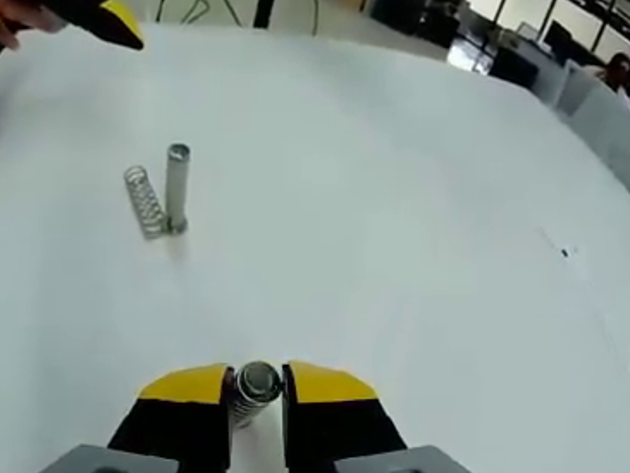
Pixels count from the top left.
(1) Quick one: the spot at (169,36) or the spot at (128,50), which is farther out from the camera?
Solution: The spot at (169,36)
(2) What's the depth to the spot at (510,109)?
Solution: Approx. 66.5 centimetres
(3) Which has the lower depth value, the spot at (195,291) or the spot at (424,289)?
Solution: The spot at (195,291)
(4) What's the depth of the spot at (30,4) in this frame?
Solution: Approx. 17.7 centimetres
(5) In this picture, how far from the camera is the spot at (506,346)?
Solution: Approx. 22.9 centimetres
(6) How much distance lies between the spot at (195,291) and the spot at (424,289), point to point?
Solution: Approx. 14.9 centimetres
